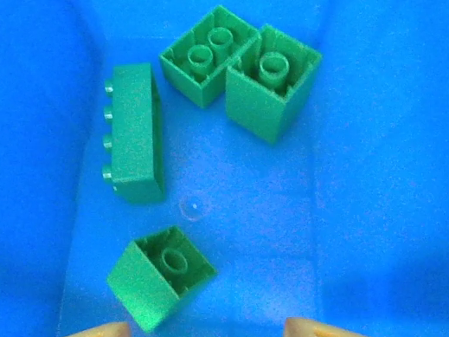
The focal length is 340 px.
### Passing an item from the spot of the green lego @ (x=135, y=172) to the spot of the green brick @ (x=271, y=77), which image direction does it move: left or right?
right

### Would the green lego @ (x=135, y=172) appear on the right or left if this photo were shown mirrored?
right

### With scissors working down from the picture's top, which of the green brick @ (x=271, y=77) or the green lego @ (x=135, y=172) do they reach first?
the green brick

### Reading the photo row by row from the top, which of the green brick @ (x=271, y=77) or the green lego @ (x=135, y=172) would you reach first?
the green brick

